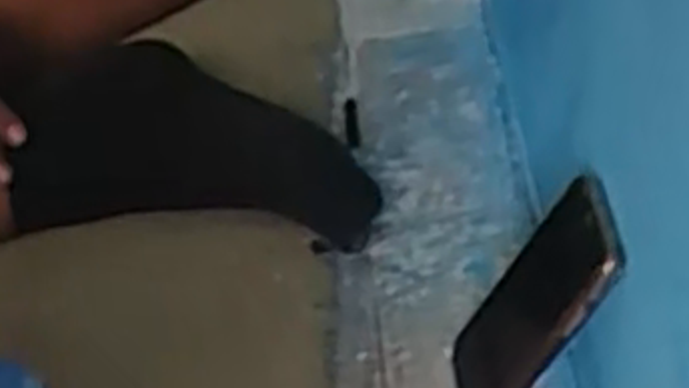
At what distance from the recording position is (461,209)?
884mm

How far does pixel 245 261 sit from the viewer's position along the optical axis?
0.831 metres

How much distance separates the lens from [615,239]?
652 millimetres

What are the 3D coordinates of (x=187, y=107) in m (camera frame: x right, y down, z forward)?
(-0.105, -0.058, 0.871)

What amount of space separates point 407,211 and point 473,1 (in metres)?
0.233

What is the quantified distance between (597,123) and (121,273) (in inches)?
12.57

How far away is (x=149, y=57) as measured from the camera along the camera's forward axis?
2.902 ft

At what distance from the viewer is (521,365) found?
701 millimetres

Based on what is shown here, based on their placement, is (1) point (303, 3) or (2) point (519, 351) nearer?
(2) point (519, 351)

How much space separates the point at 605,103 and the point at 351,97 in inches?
12.62

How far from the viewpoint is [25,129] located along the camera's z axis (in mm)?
842

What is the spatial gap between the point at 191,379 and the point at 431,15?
1.375 ft

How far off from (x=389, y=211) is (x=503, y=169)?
0.302 ft

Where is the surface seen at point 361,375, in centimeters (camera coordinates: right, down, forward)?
(1.0, 10.7, 77.8)

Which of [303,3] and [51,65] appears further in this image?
[303,3]

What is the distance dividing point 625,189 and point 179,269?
302mm

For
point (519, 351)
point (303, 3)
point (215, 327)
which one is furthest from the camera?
point (303, 3)

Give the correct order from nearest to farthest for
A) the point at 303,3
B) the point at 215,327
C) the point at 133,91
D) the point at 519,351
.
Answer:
the point at 519,351, the point at 215,327, the point at 133,91, the point at 303,3

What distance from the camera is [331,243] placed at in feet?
2.725

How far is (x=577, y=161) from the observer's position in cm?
72.1

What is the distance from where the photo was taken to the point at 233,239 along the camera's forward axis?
0.847 metres

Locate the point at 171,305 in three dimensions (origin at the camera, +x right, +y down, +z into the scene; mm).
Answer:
(-108, 69, 809)

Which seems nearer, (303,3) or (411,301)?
(411,301)
